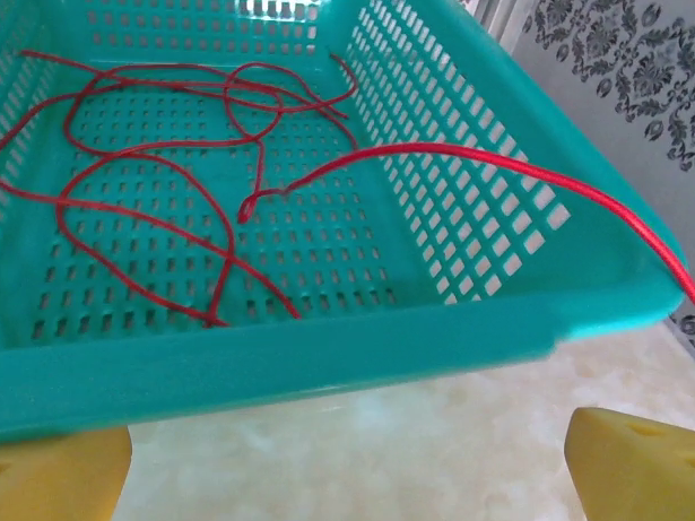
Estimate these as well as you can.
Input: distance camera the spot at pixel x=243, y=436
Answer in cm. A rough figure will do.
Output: Approx. 18 cm.
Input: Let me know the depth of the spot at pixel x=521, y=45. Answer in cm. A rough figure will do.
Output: Approx. 44 cm.
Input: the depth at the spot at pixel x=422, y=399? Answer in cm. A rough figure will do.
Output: Approx. 20 cm.
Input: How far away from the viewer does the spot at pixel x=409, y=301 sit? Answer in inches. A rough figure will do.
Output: Approx. 9 in.
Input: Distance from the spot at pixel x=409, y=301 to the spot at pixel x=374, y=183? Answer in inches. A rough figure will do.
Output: Approx. 3 in.
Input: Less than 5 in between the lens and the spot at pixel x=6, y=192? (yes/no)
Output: No.
